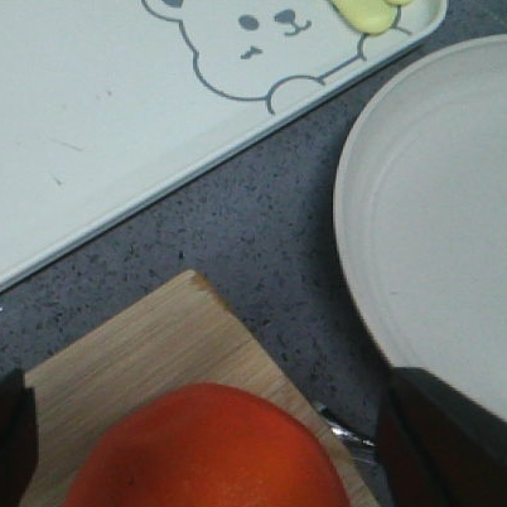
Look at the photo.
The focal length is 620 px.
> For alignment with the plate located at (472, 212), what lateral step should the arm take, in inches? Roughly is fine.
Approximately 4 inches to the right.
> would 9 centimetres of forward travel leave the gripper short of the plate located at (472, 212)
yes
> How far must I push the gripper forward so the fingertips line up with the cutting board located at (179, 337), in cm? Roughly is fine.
Close to 8 centimetres.
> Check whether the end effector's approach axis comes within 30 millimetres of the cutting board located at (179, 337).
yes
